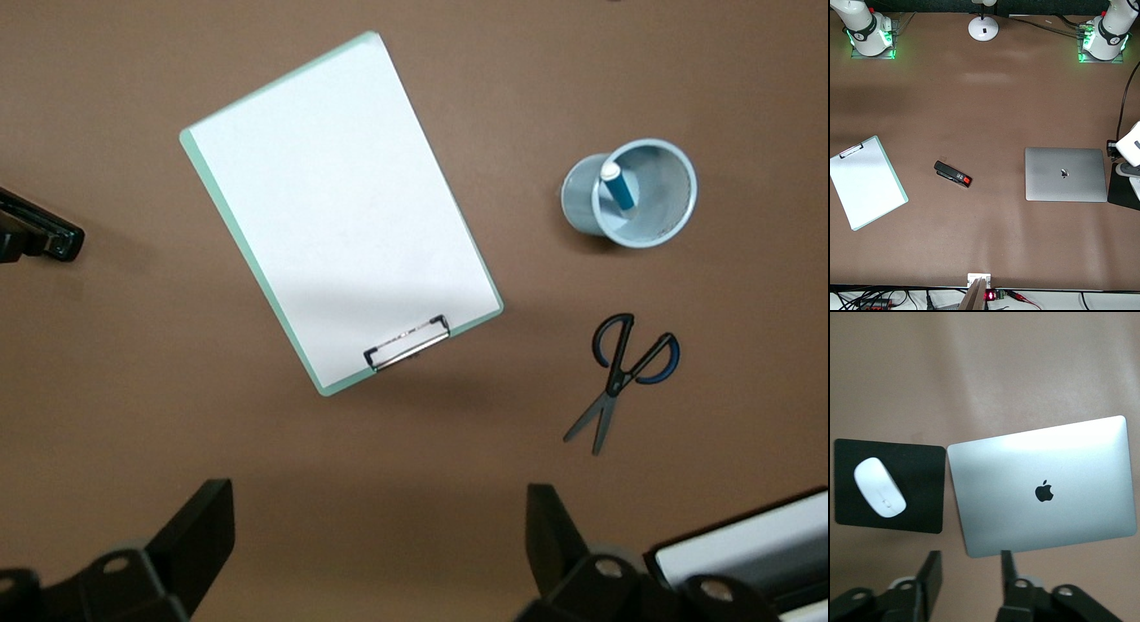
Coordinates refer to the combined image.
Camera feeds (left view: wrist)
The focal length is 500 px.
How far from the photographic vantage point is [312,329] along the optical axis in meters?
0.534

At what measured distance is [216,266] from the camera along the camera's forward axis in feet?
1.714

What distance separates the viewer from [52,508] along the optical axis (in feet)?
1.872

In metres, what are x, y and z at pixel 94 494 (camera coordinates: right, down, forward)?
(-0.371, 0.208, 0.568)

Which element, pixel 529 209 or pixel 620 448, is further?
pixel 620 448

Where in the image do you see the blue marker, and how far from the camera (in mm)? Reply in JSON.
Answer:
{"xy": [618, 187], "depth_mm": 434}

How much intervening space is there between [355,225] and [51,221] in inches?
12.12

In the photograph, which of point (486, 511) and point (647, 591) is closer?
point (647, 591)

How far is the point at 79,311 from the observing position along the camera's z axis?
1.739 ft

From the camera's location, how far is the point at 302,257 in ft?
1.708

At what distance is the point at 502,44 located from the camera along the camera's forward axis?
48.6 centimetres

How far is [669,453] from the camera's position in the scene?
56.5 centimetres

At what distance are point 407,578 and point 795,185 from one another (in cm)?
60.7

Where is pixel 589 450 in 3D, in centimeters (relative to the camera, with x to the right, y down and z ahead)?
(19.4, 15.5, 56.4)

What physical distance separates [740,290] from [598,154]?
0.714 feet

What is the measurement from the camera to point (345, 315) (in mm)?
532

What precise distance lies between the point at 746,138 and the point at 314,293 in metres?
0.470

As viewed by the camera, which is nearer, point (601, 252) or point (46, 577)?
point (601, 252)
